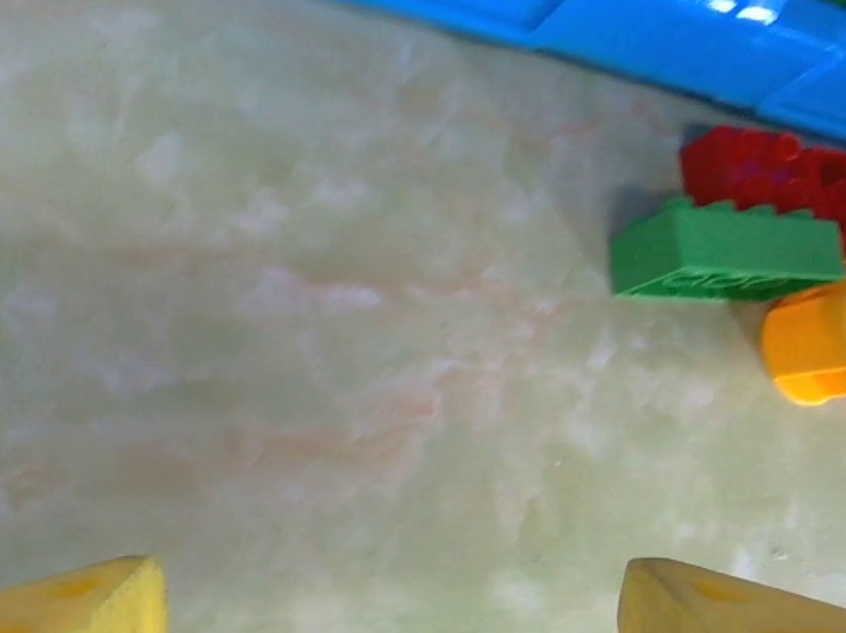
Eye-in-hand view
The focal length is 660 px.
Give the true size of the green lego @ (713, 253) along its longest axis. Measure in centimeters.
7.0 cm

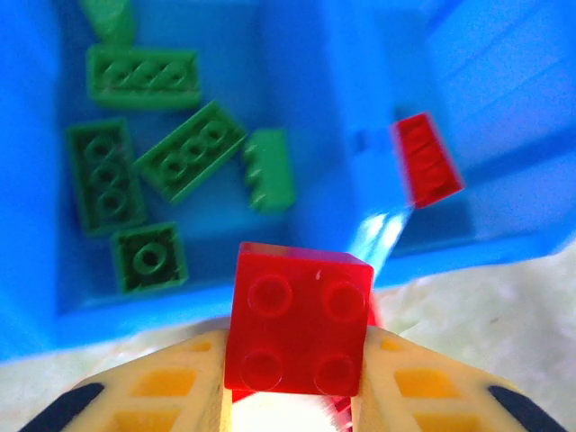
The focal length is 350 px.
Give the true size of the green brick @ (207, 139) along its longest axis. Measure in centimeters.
6.5 cm

